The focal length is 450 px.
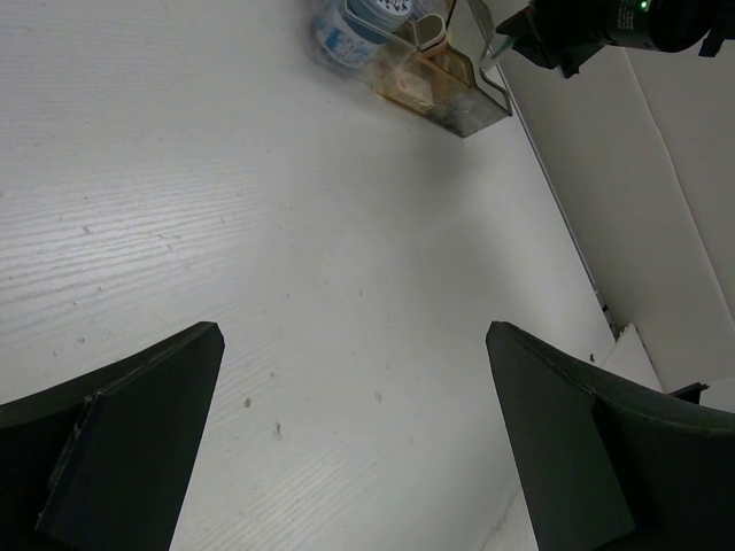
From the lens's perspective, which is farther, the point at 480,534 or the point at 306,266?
the point at 480,534

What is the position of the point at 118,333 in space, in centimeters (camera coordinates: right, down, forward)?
(-13.8, 2.8, 24.4)

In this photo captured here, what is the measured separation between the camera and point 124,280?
0.829ft

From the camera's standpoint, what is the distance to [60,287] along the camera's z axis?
0.231 meters

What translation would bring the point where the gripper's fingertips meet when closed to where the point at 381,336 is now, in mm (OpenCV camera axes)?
(15, 29, 220)

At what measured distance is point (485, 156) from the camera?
0.569 meters

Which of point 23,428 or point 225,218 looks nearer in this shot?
point 23,428

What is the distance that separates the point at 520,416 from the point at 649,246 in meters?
0.682

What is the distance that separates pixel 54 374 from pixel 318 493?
6.71 inches

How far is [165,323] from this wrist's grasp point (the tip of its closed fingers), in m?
0.160

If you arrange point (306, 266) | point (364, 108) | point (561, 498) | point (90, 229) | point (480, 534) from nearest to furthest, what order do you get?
1. point (561, 498)
2. point (90, 229)
3. point (306, 266)
4. point (480, 534)
5. point (364, 108)

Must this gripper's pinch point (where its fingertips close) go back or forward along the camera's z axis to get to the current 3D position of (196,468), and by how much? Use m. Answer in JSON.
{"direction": "forward", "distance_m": 0.101}

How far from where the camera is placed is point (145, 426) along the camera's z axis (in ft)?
0.330

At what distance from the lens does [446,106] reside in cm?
48.1

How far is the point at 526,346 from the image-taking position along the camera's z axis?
117 millimetres

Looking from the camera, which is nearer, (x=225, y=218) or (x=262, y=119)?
(x=225, y=218)

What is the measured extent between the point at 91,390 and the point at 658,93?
74.6cm

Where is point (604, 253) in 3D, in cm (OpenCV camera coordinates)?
(37.8, -4.7, 72.1)

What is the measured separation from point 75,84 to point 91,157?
4.8cm

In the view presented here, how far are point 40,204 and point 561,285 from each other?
1.887 ft

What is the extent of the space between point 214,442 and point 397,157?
312 millimetres

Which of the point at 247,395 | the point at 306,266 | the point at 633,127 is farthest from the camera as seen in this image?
the point at 633,127

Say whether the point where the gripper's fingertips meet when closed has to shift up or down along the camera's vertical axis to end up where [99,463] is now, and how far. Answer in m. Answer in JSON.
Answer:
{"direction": "down", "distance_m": 0.018}

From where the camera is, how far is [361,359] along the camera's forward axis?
34.8cm

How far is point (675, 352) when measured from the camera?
0.701m

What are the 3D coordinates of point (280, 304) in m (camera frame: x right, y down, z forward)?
(-0.063, 0.016, 0.315)

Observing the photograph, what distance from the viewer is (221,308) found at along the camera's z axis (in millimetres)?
285
